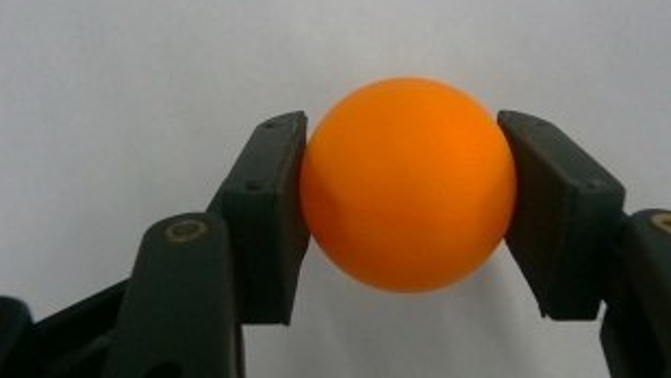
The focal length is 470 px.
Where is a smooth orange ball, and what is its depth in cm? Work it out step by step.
Location: (409, 177)
Edges: (408, 79), (408, 290)
Span in pixels = 290 - 79 = 211 px
Physical span: about 4.3 cm
Distance from the camera = focal length * physical span / span in pixels = 470 * 4.3 / 211 = 9.6 cm
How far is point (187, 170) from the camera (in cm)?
14.6
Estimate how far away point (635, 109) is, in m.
0.137
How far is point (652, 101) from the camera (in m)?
0.137
